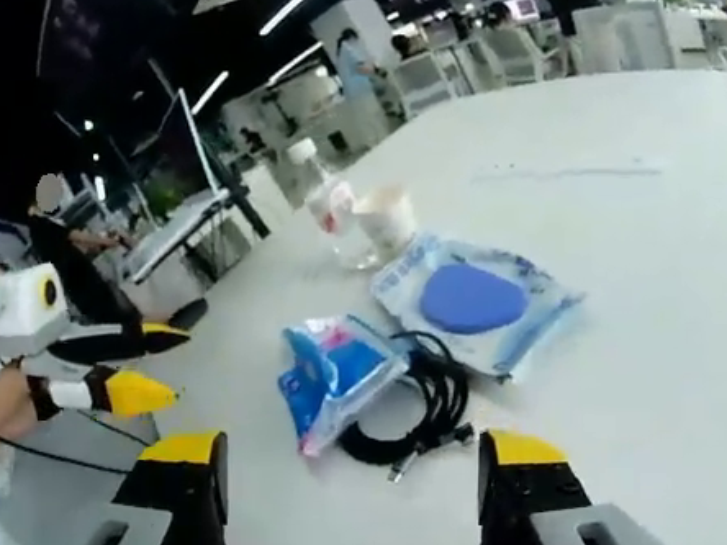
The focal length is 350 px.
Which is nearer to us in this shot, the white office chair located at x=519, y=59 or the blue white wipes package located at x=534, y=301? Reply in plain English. It looks like the blue white wipes package is nearer.
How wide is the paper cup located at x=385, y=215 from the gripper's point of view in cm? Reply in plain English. My estimate is 6.1cm.
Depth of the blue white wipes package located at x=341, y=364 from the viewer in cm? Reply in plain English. It's about 27.8cm away.
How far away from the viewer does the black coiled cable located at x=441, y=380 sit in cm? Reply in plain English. The camera is 24.5cm from the black coiled cable located at x=441, y=380.
